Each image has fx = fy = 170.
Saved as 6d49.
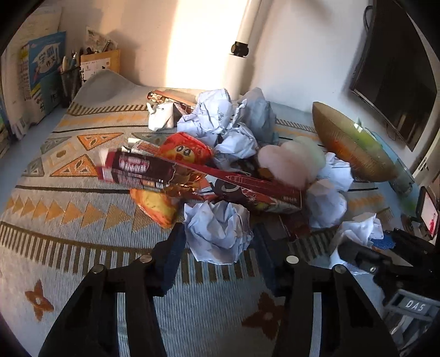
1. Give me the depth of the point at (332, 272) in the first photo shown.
The depth is 6.0 cm.
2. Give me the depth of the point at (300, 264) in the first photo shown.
6.7 cm or so.
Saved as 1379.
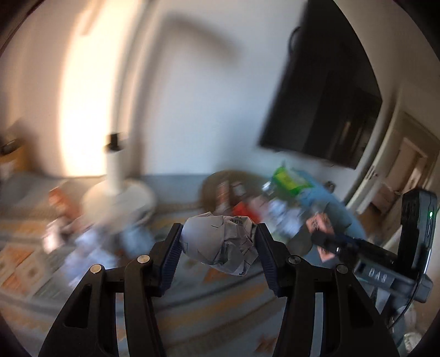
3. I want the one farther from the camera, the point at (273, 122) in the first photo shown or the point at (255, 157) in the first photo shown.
The point at (273, 122) in the first photo shown is deeper.
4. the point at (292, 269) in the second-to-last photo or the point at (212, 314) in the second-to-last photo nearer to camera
The point at (292, 269) in the second-to-last photo.
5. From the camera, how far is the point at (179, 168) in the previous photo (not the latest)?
It's about 12.0 cm away.
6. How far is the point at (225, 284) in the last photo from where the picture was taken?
24.3 cm, roughly.
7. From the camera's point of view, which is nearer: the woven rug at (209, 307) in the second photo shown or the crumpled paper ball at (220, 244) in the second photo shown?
I'd say the crumpled paper ball.
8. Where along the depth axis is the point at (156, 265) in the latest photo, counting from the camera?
Approximately 6.9 cm.
